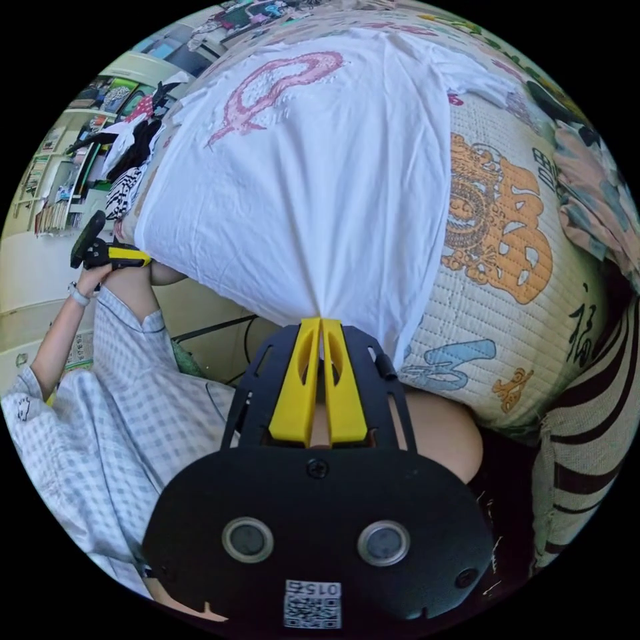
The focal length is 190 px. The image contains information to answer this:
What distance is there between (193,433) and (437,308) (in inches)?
11.28

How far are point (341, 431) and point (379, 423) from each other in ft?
0.047

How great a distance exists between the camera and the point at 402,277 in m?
0.155

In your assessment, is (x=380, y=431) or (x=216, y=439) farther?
(x=216, y=439)

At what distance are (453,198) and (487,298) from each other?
0.328 feet

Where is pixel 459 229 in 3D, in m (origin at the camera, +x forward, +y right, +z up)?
(0.133, 0.129, 0.090)

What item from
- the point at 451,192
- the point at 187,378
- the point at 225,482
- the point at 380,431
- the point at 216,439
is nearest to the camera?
the point at 225,482

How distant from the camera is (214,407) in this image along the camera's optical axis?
200 mm

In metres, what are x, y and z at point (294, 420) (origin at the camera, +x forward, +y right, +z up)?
(0.063, -0.010, -0.034)

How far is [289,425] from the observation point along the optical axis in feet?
0.202

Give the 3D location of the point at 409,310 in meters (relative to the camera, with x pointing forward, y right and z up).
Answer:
(0.159, 0.079, 0.014)

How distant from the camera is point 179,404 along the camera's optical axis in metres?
0.185

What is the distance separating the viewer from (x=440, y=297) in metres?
0.149

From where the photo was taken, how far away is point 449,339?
151mm

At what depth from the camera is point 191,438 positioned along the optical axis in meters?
0.159

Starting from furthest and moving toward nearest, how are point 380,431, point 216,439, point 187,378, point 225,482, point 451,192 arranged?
point 187,378, point 216,439, point 451,192, point 380,431, point 225,482

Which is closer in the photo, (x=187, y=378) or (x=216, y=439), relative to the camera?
(x=216, y=439)

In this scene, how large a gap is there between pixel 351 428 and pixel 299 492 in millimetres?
29

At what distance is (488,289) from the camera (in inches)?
5.16

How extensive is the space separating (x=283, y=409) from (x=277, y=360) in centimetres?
2.6

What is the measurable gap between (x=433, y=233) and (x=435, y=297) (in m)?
0.059

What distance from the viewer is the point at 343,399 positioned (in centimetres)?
7.0

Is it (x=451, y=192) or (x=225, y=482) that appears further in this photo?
(x=451, y=192)
